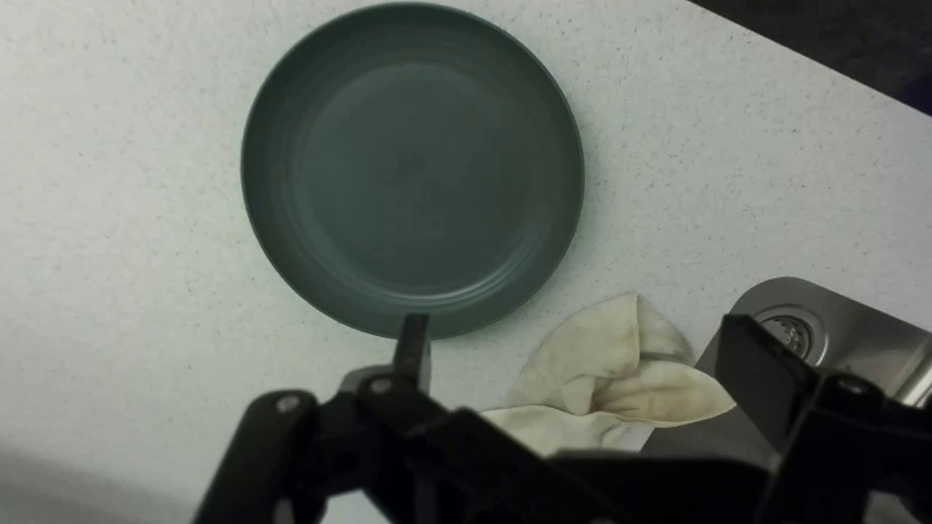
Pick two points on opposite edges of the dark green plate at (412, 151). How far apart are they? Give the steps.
Real span: about 24.9 cm
Opposite edges: (242, 164), (583, 175)
Apparent span = sqrt((583 - 242)^2 + (175 - 164)^2) = 341 px
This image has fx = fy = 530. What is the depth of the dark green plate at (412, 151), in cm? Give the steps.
Distance from the camera = focal length * real span / apparent span = 530 * 24.9 / 341 = 38.7 cm
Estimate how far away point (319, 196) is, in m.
0.424
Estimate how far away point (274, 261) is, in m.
0.410
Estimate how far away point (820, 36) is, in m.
1.209
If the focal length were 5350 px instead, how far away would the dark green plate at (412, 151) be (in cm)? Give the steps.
Distance from the camera = focal length * real span / apparent span = 5350 * 24.9 / 341 = 390.7 cm
